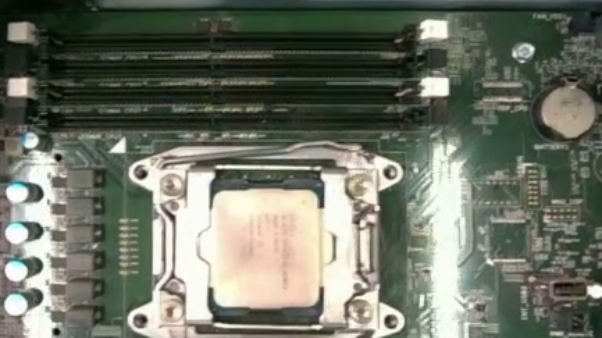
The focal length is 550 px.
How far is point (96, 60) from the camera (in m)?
0.209
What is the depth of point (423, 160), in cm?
20.9
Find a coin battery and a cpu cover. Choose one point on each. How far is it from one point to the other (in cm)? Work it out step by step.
Coin battery: at (563, 106), depth ~ 20.4 cm
Cpu cover: at (188, 214), depth ~ 20.3 cm
Offset in the image plane ~ 14.5 cm
Depth offset = 20.4 - 20.3 = 0.1 cm
Distance = sqrt(offset in the image plane**2 + depth offset**2) = sqrt(14.5**2 + 0.1**2) = 14.5 cm
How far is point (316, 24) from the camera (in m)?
0.210
